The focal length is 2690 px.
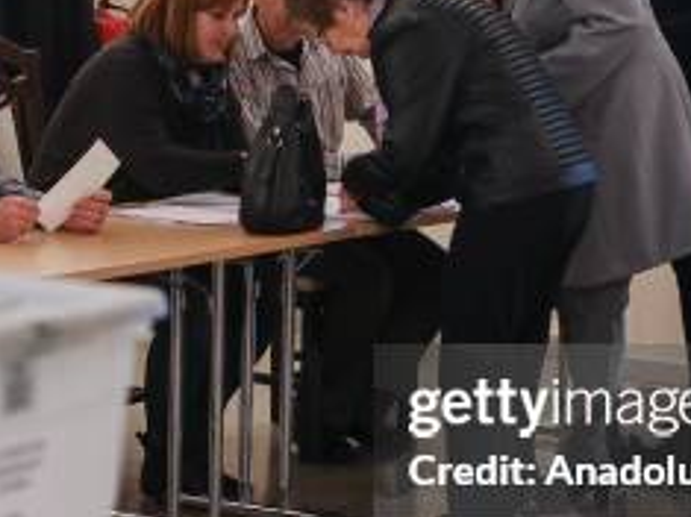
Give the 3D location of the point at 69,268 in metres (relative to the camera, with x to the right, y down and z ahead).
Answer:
(-0.47, 0.02, 4.55)

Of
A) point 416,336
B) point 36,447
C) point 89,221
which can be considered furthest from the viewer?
point 416,336

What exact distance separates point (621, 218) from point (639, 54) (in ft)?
1.10

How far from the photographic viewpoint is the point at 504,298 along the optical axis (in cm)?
520

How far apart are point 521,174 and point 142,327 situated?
129 inches

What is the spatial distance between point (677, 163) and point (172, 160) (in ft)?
3.43

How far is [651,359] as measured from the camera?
6044mm

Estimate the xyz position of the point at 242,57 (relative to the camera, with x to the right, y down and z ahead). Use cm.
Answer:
(-23, -44, 591)

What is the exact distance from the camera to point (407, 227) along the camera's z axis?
558 cm

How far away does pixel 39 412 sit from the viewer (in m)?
1.78

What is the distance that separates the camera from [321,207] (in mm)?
5265

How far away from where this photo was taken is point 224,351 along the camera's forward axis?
579cm

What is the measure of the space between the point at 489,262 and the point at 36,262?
37.8 inches

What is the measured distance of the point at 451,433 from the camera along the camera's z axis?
18.1ft

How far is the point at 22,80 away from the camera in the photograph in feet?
19.6

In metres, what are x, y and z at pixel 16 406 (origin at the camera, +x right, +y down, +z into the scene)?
(-0.22, 0.10, 1.76)

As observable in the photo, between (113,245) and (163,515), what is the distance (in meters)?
0.91

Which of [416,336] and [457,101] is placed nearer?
[457,101]

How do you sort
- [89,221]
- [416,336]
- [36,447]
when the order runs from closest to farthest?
[36,447] < [89,221] < [416,336]

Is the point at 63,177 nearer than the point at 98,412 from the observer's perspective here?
No

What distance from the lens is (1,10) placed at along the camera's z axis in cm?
777

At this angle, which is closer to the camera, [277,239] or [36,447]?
[36,447]

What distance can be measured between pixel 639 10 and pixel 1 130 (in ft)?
4.67
